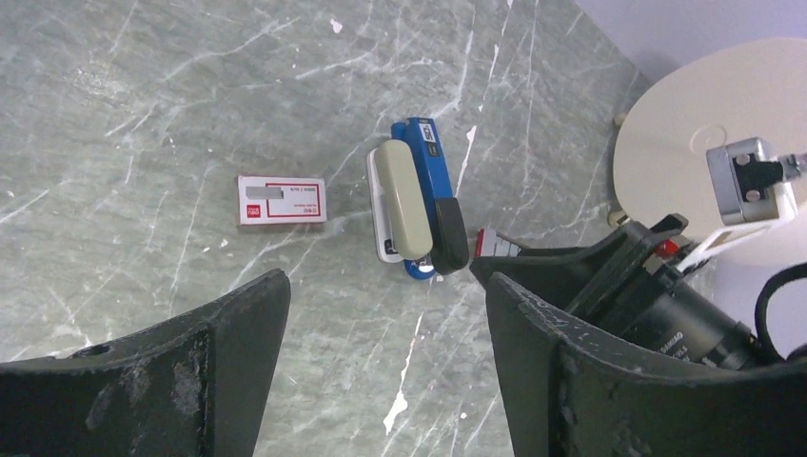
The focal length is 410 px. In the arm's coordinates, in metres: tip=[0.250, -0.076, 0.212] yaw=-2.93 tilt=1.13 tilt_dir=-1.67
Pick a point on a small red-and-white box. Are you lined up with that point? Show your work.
Small red-and-white box: at (278, 200)
Spot straight below the gripper: (250, 283)
Error right in the image ≈ 0.013 m
Error up in the image ≈ 0.065 m
Image right, in the arm's axes = (cos(yaw), sin(yaw)) = (cos(-2.93), sin(-2.93)) = (-0.978, -0.210)
Image up, in the arm's axes = (-sin(yaw), cos(yaw)) = (0.210, -0.978)
Move = error right × image right + error up × image up = 0.013 × (-0.978, -0.210) + 0.065 × (0.210, -0.978) = (0.001, -0.066) m
Target = tip + move = (0.250, -0.076) + (0.001, -0.066) = (0.251, -0.142) m
Distance to move = √(0.001² + (-0.066)²) = 0.066 m
Lined up (within 0.02 m)? 0.066 ≥ 0.02, so no
